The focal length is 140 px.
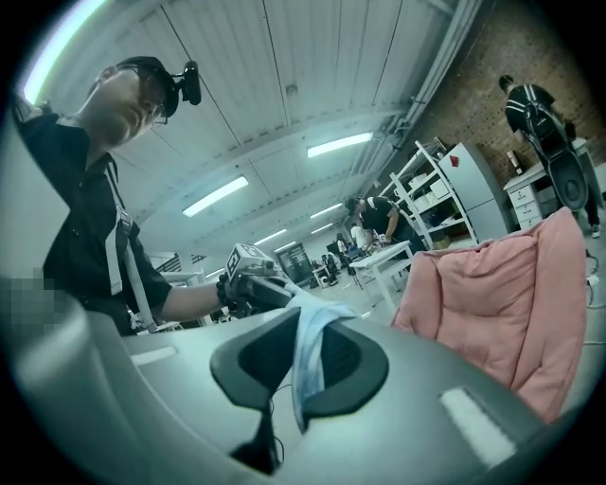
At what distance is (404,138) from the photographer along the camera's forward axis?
234.6cm

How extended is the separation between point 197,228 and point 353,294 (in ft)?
13.065

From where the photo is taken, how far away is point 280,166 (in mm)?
2434

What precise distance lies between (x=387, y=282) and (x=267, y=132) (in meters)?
3.326

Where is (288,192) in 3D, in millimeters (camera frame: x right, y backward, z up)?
(-476, -3444, 1158)

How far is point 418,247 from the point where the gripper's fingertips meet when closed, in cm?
201.9

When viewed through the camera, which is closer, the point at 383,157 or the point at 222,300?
the point at 222,300

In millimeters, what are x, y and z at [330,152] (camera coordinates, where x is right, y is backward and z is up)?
(474, -2598, 1758)

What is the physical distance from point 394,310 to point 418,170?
2810 mm

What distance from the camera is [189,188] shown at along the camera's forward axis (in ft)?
5.449

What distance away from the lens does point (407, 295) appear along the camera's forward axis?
1.704ft

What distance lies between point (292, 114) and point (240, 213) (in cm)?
255.1

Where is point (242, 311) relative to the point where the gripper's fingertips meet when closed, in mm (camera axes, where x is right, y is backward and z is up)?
(-127, -156, -97)

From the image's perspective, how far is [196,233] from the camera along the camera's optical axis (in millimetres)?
3086

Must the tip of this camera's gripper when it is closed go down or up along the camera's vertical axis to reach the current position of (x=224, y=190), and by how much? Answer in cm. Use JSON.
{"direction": "up", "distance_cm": 75.3}

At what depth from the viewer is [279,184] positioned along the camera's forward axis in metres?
2.973

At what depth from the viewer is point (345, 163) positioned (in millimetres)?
3185

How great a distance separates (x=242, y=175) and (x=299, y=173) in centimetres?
143.7

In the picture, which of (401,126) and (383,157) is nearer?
(401,126)

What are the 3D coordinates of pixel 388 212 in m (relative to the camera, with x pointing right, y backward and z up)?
(1.076, -1.725, 0.350)

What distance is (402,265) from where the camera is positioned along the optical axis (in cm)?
148.5

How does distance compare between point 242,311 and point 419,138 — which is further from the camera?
point 419,138

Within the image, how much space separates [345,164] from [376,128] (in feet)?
3.685

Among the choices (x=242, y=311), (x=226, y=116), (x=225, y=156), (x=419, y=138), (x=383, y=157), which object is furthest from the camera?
(x=383, y=157)

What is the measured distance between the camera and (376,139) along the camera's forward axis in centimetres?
233.7

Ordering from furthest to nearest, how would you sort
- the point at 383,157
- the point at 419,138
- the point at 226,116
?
the point at 383,157 > the point at 419,138 > the point at 226,116

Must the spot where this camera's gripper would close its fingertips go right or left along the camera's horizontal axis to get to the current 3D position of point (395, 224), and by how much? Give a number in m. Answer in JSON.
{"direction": "right", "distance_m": 1.162}
